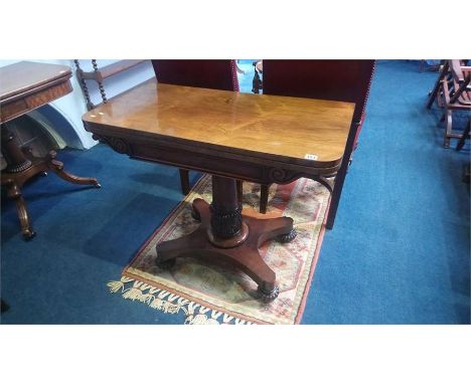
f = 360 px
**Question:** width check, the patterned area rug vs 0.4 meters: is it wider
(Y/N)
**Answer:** Y

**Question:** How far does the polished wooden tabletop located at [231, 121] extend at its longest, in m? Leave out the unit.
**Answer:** 0.90

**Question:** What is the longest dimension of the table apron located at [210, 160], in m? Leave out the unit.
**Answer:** 0.79

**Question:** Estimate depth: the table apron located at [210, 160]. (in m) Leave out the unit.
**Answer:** 1.18

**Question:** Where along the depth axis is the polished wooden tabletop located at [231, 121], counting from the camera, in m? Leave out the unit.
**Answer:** 1.24

